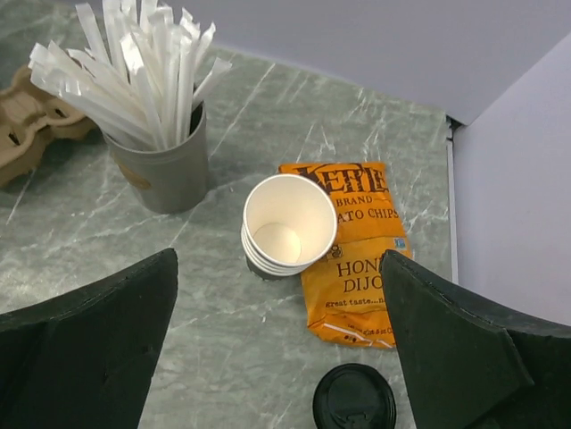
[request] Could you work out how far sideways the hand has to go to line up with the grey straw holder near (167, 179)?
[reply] Left 13.4 centimetres.
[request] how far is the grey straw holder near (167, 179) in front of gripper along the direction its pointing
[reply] 19.4 centimetres.
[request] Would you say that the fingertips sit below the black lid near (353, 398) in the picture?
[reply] No.
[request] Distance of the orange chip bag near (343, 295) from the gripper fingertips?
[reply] 32.7 centimetres.
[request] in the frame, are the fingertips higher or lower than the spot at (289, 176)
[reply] Lower.
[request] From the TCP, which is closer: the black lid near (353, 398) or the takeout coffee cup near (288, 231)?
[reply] The takeout coffee cup.
